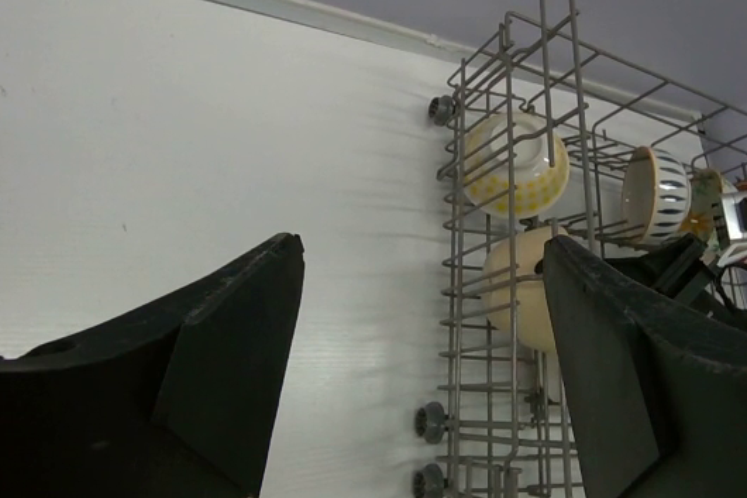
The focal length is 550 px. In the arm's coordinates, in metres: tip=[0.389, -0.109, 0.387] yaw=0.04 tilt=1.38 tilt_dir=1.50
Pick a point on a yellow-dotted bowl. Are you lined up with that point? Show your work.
Yellow-dotted bowl: pixel (541, 181)
Spot straight below the gripper: (211, 385)
Offset right in the image ≈ 0.250 m
Offset up in the image ≈ 0.186 m
Image right, in the arm's axes = (cos(yaw), sin(yaw)) = (cos(0.04), sin(0.04)) = (0.999, 0.040)
Image up, in the arm's axes = (-sin(yaw), cos(yaw)) = (-0.040, 0.999)
Move = offset right × image right + offset up × image up = 0.250 × (0.999, 0.040) + 0.186 × (-0.040, 0.999) = (0.242, 0.196) m
Target = tip + move = (0.389, -0.109) + (0.242, 0.196) = (0.631, 0.087) m
Length of the move = √(0.242² + 0.196²) = 0.311 m
Lined up (within 0.02 m)? 0.311 ≥ 0.02, so no
